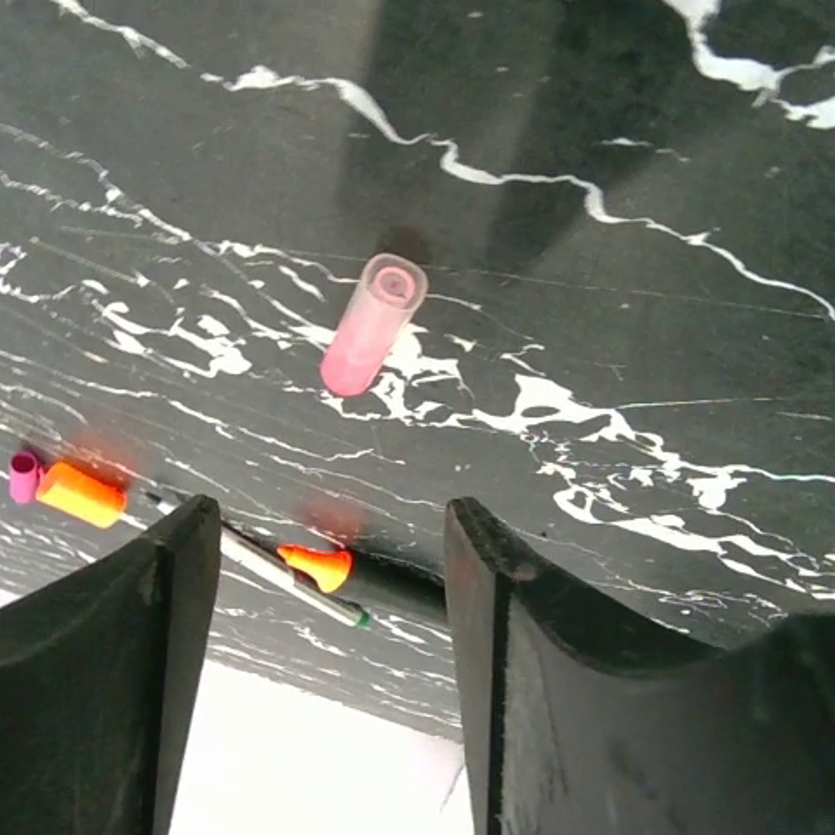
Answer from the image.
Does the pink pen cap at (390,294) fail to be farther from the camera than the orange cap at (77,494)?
Yes
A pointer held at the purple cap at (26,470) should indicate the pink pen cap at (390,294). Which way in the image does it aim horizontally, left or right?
Right
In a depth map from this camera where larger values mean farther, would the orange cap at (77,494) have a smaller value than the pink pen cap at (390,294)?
No
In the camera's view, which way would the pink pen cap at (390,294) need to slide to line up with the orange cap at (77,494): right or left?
Left
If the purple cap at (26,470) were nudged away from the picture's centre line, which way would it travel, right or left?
Left
